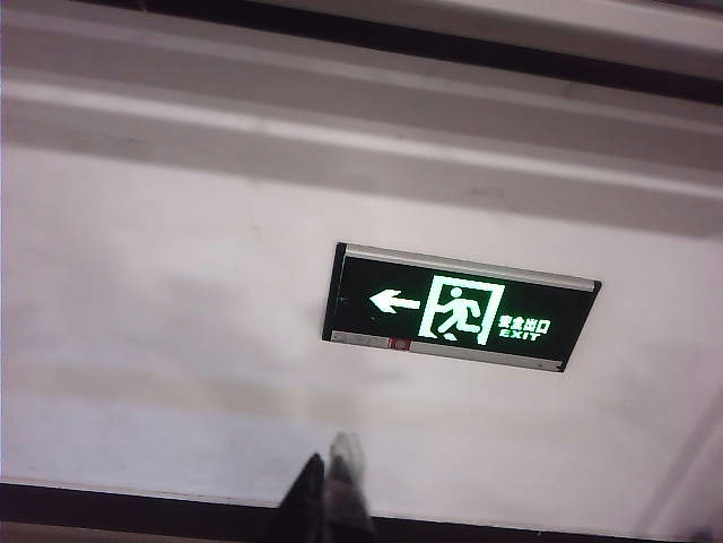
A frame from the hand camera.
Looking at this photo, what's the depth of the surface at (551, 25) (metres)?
0.283 m
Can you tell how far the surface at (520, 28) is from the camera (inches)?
11.2 in
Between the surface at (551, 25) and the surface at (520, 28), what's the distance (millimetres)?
17 mm
